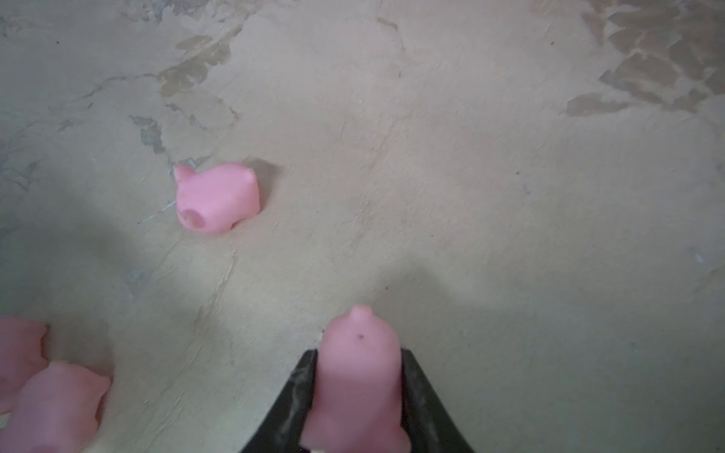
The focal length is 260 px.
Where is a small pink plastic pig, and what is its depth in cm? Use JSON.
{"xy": [217, 194], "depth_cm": 13.0}
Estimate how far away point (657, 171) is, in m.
0.132
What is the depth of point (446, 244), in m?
0.135
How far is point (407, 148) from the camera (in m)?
0.150
